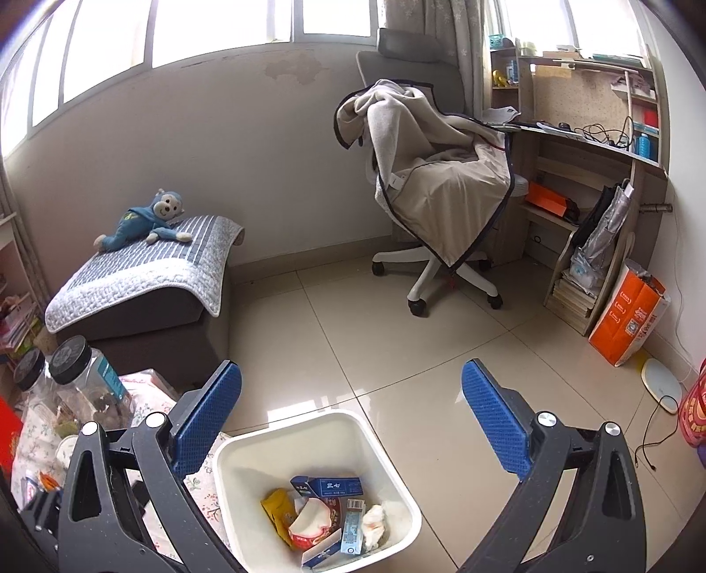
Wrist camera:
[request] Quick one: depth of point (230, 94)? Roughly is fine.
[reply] 790 millimeters
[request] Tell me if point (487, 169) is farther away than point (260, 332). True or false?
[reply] False
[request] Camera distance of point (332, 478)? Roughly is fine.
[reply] 406 millimeters
